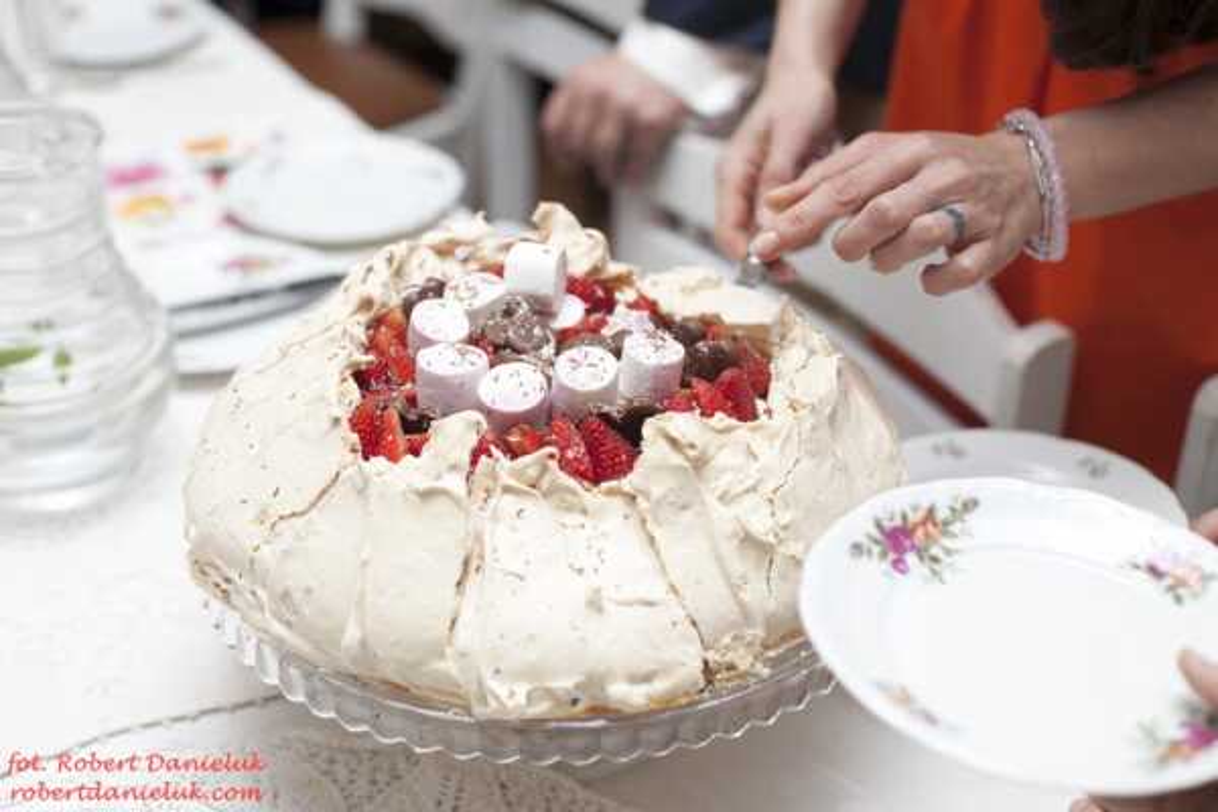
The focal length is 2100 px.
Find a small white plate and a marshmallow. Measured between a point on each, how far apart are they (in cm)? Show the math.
Small white plate: pixel (1040, 465), depth: about 98.4 cm
Marshmallow: pixel (514, 396), depth: about 83.8 cm
Difference across the image: about 24.2 cm
Depth difference = 98.4 - 83.8 = 14.6 cm
Total distance = sqrt(difference across the image^2 + depth difference^2) = sqrt(24.2^2 + 14.6^2) = 28.3 cm
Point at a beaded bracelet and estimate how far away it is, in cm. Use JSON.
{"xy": [1044, 185], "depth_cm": 93.1}
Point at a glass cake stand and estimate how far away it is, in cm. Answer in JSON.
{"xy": [532, 735], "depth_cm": 78.7}
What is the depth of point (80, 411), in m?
0.970
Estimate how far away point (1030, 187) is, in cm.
92.8
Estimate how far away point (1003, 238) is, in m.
0.915
